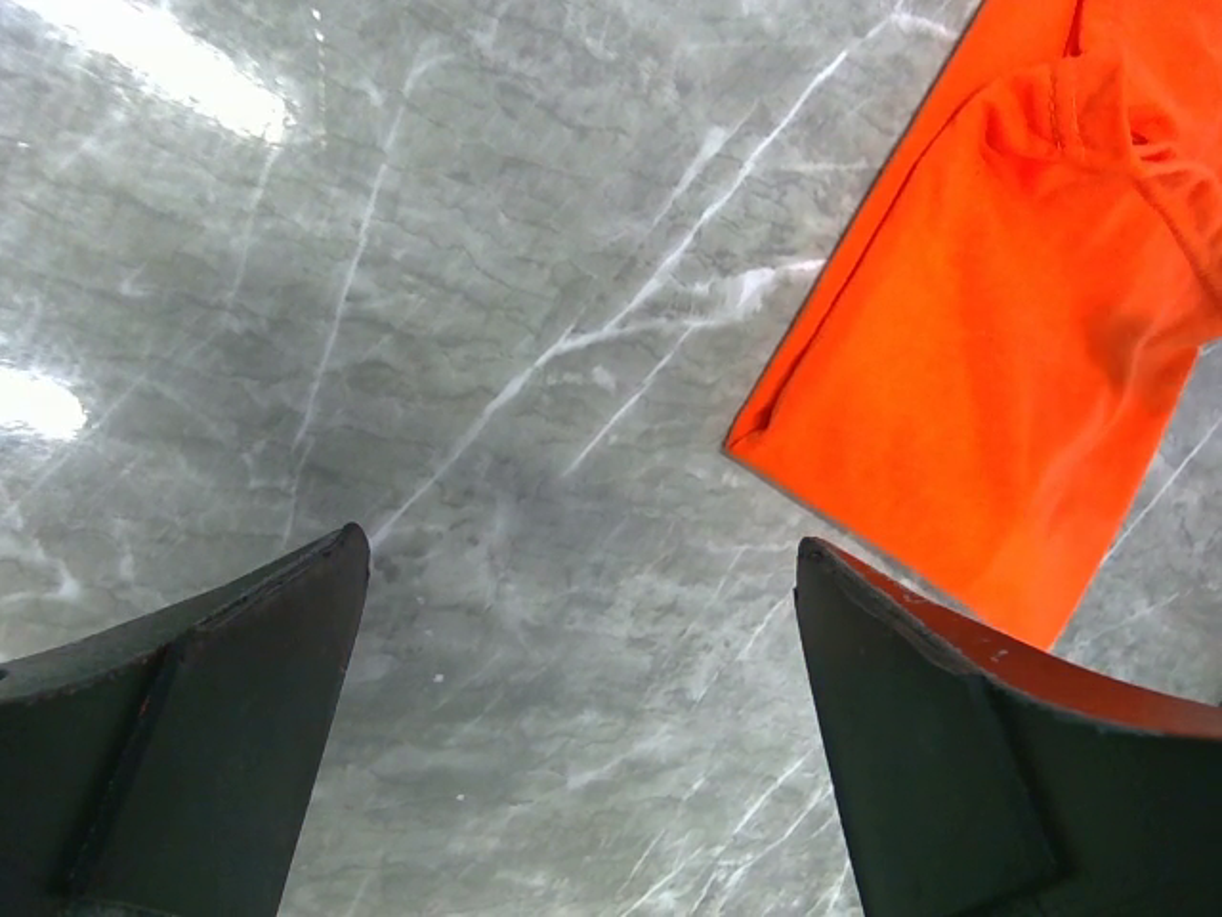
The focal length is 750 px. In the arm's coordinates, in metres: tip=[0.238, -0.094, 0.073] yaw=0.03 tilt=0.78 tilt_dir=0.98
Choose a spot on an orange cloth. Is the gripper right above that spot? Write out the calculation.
Orange cloth: pixel (965, 396)
Where the gripper would land: (471, 472)
Gap right in the picture ~ 0.172 m
Gap up in the picture ~ 0.010 m
Picture right, in the arm's axes = (cos(yaw), sin(yaw)) = (cos(0.03), sin(0.03)) = (1.000, 0.030)
Picture up, in the arm's axes = (-sin(yaw), cos(yaw)) = (-0.030, 1.000)
Move = gap right * picture right + gap up * picture up = 0.172 * (1.000, 0.030) + 0.010 * (-0.030, 1.000) = (0.172, 0.015) m
Goal = tip + move = (0.238, -0.094) + (0.172, 0.015) = (0.410, -0.079) m
Length of the move = sqrt(0.172**2 + 0.015**2) = 0.173 m
Lined up (within 0.02 m)? 0.173 >= 0.02, so no
